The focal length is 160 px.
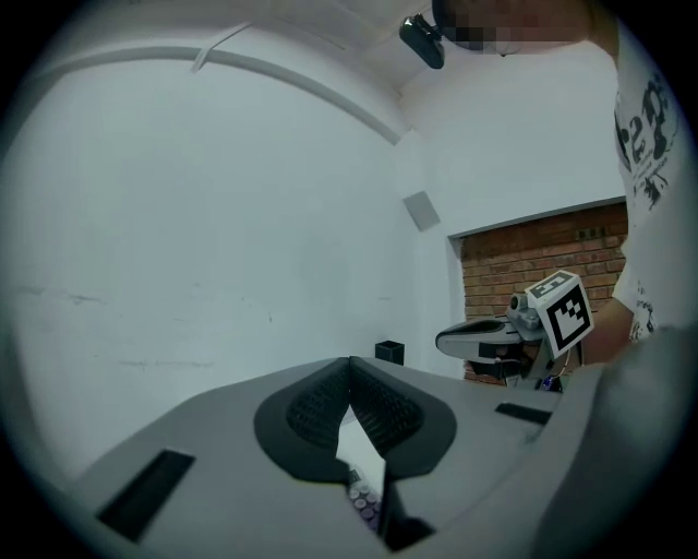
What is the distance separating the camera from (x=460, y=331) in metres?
0.205

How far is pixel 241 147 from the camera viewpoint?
17.20 inches

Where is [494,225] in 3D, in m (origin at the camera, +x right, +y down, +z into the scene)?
(0.818, -0.290, 0.727)

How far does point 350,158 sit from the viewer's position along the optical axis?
74.4 centimetres

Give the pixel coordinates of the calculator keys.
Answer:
(362, 503)

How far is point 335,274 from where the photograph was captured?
2.027 ft

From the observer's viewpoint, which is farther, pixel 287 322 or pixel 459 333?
pixel 287 322

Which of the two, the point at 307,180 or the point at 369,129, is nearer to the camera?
the point at 307,180

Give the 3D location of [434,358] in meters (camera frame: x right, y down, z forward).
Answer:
(0.531, 0.506, 0.895)

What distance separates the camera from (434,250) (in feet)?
3.118

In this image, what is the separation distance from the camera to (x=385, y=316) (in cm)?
75.8

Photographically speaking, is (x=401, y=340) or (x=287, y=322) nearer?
(x=287, y=322)

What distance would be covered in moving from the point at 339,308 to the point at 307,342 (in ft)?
0.563

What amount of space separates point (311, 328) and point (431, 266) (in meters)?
0.799

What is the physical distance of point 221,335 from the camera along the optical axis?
1.237 ft

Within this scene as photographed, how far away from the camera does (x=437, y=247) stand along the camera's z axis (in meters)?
0.935

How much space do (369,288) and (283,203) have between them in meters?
0.480

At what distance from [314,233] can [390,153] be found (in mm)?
921
